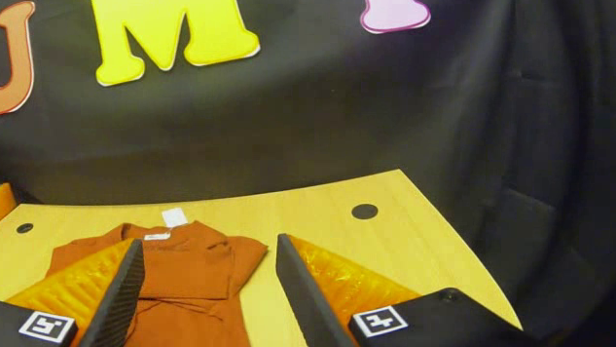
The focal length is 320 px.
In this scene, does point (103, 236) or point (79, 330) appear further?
point (103, 236)

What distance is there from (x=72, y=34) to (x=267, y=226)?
2.060 feet

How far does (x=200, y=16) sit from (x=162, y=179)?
0.426 meters

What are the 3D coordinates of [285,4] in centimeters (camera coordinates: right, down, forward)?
(-2.4, -37.4, 53.9)

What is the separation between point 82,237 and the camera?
54.9cm

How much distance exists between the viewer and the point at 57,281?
8.8cm

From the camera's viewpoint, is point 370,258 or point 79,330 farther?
point 370,258

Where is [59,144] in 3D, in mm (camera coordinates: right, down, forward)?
(-568, -52, 557)

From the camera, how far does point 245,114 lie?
0.619m

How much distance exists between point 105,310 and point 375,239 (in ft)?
1.705

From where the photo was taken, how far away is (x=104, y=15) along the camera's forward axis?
0.461m

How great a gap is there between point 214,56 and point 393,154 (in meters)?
0.479

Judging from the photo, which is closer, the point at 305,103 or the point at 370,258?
the point at 370,258

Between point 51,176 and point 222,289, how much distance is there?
0.567 meters

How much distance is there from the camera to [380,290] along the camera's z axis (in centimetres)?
11.3

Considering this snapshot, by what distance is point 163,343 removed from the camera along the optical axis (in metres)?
0.347

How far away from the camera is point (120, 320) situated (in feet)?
0.303

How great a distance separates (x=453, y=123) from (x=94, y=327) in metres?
0.803

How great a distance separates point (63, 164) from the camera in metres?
0.585

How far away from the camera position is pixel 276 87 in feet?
1.974

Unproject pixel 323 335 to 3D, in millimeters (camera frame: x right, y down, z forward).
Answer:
(10, 63, 94)
